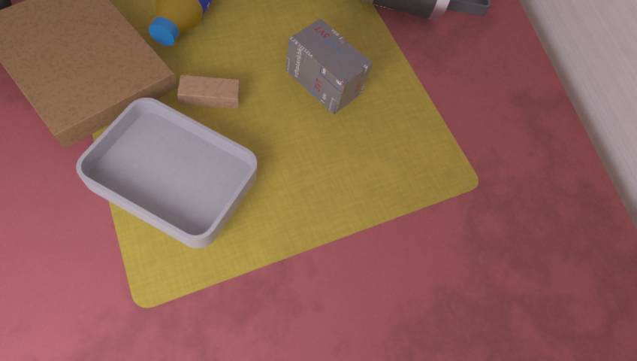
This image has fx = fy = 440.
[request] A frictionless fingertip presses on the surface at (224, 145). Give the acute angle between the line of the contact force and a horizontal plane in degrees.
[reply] 1
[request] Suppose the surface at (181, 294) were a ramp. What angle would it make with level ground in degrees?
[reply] 5
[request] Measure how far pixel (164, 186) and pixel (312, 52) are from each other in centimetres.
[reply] 21.2
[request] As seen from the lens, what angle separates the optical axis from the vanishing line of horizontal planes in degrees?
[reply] 63
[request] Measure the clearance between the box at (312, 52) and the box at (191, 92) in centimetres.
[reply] 6.2
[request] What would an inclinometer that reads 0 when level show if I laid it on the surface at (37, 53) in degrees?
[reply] 0
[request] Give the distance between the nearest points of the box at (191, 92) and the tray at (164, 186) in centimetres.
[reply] 2.1
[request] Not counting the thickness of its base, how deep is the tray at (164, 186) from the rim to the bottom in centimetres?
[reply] 2.2
